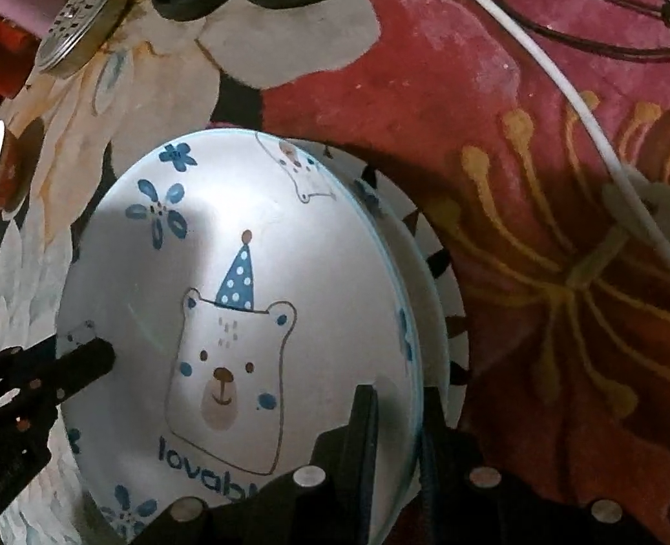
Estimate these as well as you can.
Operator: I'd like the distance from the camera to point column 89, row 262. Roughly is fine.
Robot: about 0.17 m
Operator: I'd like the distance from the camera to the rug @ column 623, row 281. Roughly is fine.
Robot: about 0.15 m
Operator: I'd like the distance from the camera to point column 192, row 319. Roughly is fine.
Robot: about 0.18 m
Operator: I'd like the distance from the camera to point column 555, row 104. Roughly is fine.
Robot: about 0.17 m
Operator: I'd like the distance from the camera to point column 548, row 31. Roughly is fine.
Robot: about 0.17 m
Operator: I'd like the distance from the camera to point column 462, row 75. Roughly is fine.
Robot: about 0.19 m
